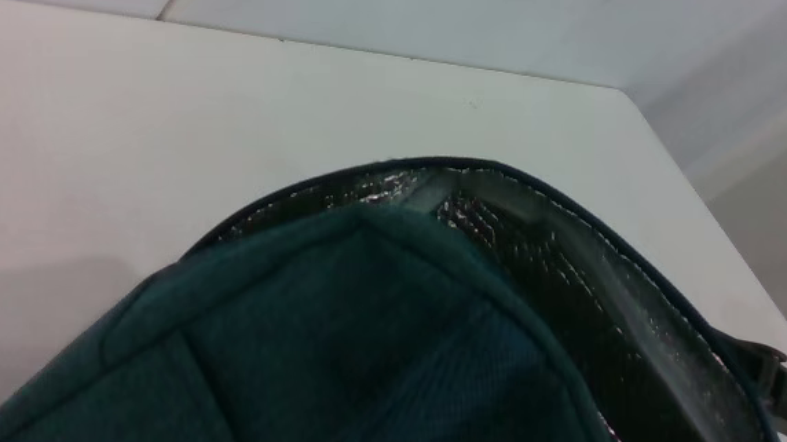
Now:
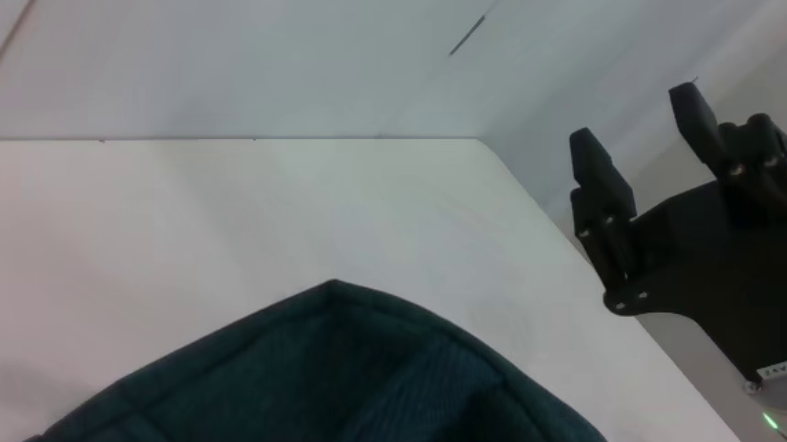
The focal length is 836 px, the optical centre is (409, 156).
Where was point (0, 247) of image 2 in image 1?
[197, 117]
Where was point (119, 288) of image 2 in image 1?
[290, 170]
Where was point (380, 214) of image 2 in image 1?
[521, 146]
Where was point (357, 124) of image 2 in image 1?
[507, 58]
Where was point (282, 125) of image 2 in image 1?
[439, 49]
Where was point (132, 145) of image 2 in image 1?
[307, 48]
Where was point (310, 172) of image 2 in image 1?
[459, 97]
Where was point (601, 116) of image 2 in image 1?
[752, 84]
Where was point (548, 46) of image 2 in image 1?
[709, 1]
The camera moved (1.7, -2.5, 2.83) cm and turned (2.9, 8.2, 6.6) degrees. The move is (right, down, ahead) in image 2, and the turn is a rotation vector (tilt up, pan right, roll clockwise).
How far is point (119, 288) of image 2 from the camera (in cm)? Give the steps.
Same point in image 1: (290, 170)
Lens distortion: small
Without the rotation = (290, 170) rotated by (-2.9, -8.2, -6.6) degrees = (169, 235)
Parallax in y = 235 - 288 = -53 px
Pixels from centre = 235 - 156 = 79 px
Depth = (focal length * move down - pixels from centre * move ahead) / parallax = (836 * (-2.5) - 79 * 2.83) / (-53) = (-2090 - 223.57) / (-53) = -2313.57 / (-53) = 43.7 cm
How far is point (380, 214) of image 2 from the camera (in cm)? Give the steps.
Same point in image 1: (521, 146)
Lens distortion: small
Without the rotation = (521, 146) rotated by (-2.9, -8.2, -6.6) degrees = (402, 182)
Parallax in y = 182 - 214 = -32 px
Pixels from centre = 182 - 156 = 26 px
Depth = (focal length * move down - pixels from centre * move ahead) / parallax = (836 * (-2.5) - 26 * 2.83) / (-32) = (-2090 - 73.58) / (-32) = -2163.58 / (-32) = 67.6 cm
